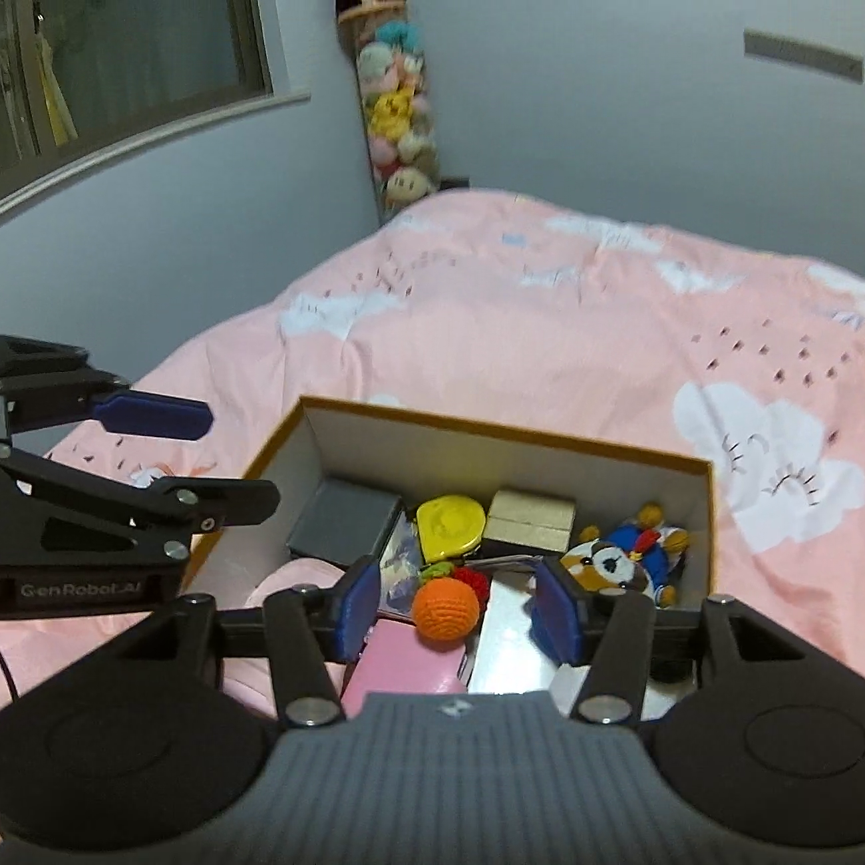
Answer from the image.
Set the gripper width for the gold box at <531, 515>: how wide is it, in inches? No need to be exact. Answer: Approx. 2in.
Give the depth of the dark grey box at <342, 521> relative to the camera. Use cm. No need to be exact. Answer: Approx. 37cm.
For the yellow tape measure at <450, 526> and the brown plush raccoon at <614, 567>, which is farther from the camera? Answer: The yellow tape measure.
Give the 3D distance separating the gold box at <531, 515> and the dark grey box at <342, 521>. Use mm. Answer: Approx. 143mm.
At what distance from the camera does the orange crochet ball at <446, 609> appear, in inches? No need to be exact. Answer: Approx. 12in.
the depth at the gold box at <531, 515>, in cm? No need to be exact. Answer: Approx. 33cm.
